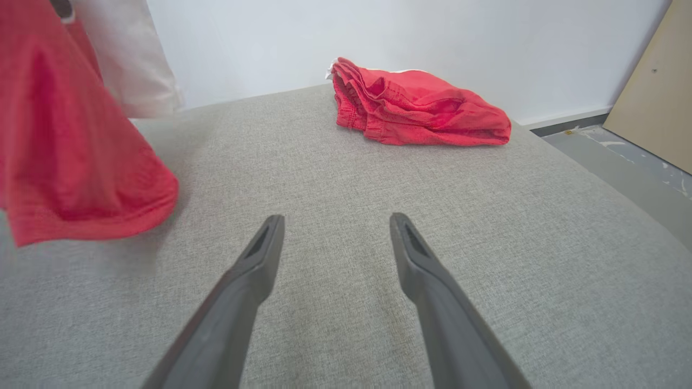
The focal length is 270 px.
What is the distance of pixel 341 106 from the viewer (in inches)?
10.84

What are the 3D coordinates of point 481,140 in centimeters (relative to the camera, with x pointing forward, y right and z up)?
(26.0, 13.4, 7.3)

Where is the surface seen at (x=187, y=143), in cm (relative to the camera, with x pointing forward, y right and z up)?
(29.3, -17.6, 8.0)

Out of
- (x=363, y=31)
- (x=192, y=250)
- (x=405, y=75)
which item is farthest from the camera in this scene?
(x=363, y=31)

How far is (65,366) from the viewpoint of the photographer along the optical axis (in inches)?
5.58

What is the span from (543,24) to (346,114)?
66.8cm

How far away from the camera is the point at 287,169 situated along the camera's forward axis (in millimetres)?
247

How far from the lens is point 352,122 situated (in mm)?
279

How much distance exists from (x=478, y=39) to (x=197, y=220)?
2.321ft

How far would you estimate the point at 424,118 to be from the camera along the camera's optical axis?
24.6 cm

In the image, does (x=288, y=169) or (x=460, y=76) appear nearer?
(x=288, y=169)

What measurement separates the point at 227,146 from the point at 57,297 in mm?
184

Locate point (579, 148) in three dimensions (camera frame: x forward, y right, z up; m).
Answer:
(0.797, 0.723, 0.204)

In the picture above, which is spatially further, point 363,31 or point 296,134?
point 363,31

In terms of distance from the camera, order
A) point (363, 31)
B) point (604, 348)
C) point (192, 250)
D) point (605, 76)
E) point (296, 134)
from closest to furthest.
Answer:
1. point (604, 348)
2. point (192, 250)
3. point (296, 134)
4. point (363, 31)
5. point (605, 76)

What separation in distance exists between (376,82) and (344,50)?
1.288 feet

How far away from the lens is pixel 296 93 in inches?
15.58

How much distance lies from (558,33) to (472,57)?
23.3 cm

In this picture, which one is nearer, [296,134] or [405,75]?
[296,134]

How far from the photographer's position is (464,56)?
619 mm

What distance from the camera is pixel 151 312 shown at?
0.161 m

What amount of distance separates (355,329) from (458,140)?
20.1 cm

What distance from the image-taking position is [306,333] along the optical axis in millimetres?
152
